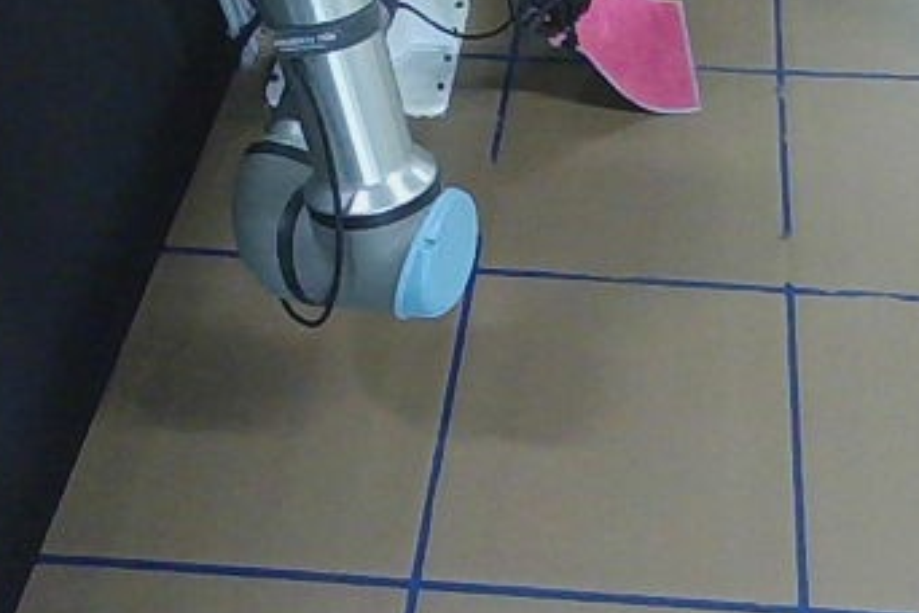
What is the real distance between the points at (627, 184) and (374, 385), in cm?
43.4
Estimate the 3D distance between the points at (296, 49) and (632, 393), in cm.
56.8
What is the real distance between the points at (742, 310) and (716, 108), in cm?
35.2
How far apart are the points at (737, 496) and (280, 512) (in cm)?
49.2
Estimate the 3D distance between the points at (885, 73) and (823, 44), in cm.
10.4
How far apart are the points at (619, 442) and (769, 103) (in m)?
0.580
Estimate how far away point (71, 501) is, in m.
1.071
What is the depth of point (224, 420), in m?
1.128
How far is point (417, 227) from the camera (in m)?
0.833
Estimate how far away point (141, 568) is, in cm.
103.1
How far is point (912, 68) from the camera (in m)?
1.469
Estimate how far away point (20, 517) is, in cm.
116.7
